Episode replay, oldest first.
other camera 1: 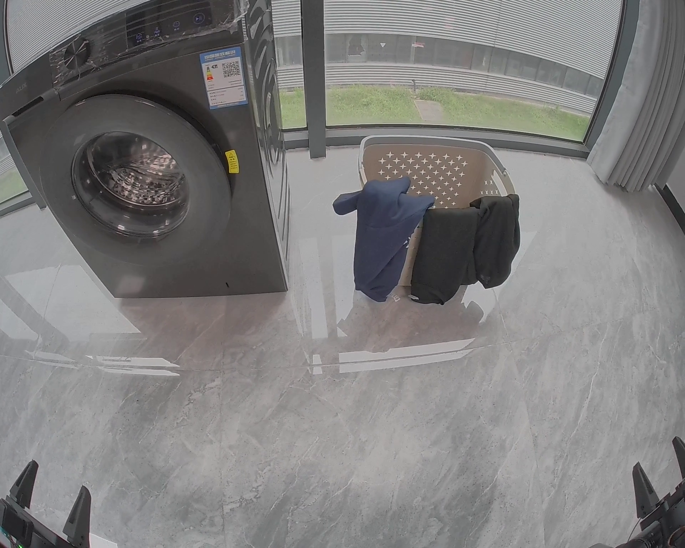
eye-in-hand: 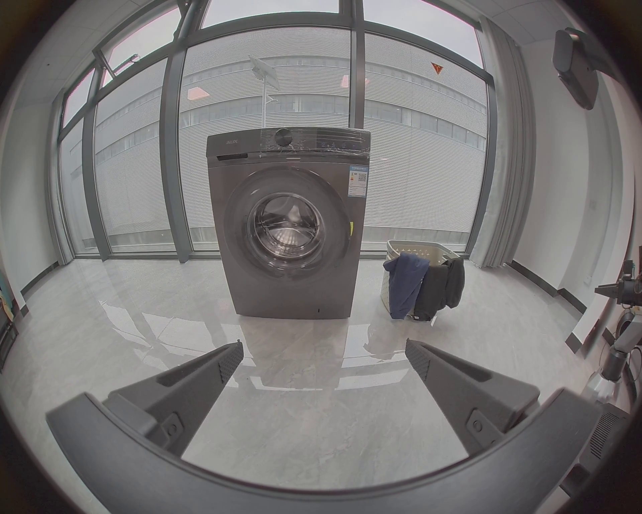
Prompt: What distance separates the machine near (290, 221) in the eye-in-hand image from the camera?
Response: approximately 640 millimetres

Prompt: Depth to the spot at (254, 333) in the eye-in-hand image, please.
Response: approximately 758 millimetres

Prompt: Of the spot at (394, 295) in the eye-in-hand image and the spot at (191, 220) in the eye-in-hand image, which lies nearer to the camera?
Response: the spot at (394, 295) in the eye-in-hand image

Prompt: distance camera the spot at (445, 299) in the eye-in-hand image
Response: approximately 771 millimetres

